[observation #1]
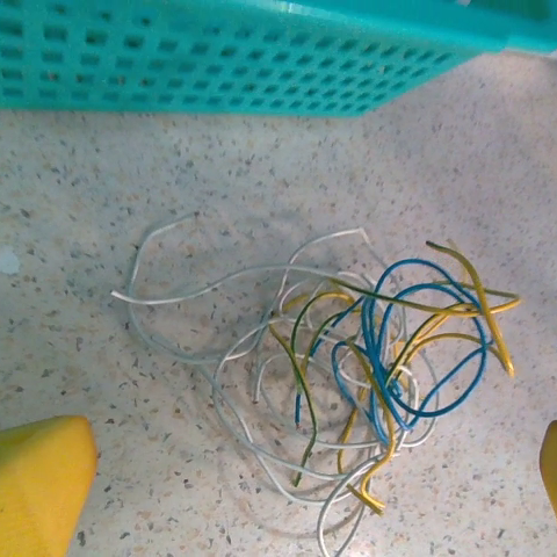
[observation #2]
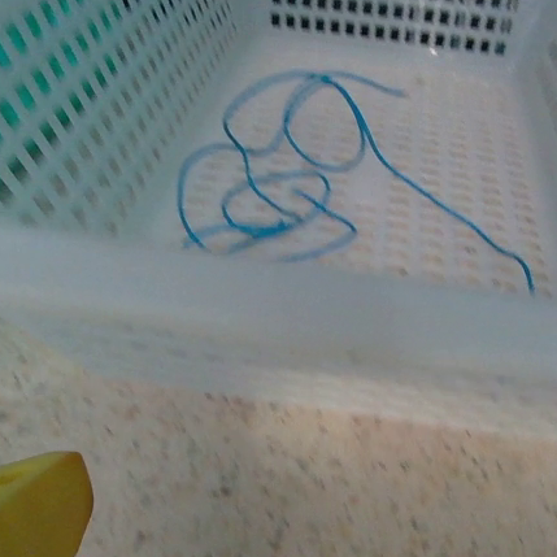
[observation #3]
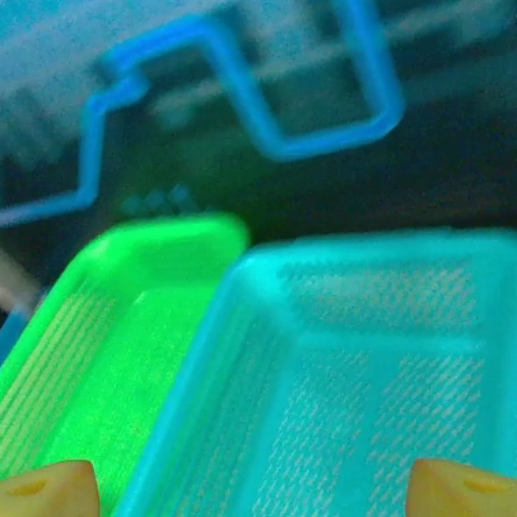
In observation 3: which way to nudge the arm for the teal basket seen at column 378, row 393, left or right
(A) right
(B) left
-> (A)
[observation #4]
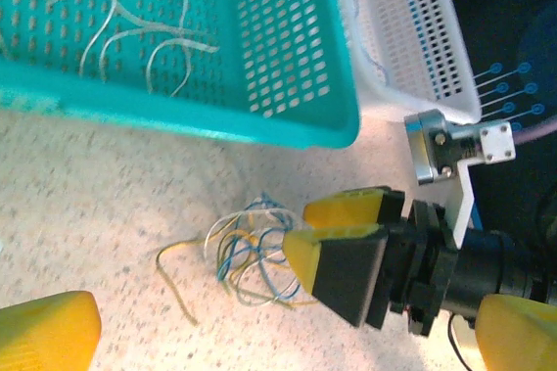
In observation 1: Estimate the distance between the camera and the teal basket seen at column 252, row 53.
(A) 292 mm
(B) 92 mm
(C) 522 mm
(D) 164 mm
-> (D)
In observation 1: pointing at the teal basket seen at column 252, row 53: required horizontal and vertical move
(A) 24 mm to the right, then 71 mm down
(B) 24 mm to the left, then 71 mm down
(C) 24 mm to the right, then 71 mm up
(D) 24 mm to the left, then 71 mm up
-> (D)
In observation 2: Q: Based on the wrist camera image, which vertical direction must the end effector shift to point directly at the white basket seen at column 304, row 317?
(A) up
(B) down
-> (A)
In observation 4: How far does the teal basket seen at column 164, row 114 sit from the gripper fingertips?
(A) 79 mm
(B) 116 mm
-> (B)
